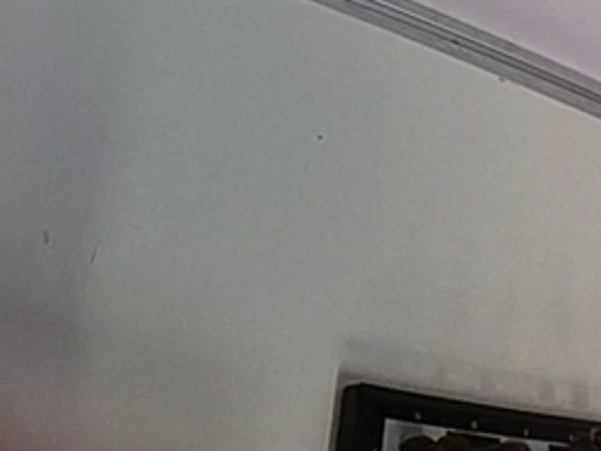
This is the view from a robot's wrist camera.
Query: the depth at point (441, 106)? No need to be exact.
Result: roughly 42 centimetres
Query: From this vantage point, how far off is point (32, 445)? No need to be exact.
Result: roughly 27 centimetres
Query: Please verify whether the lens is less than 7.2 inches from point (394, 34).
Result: no
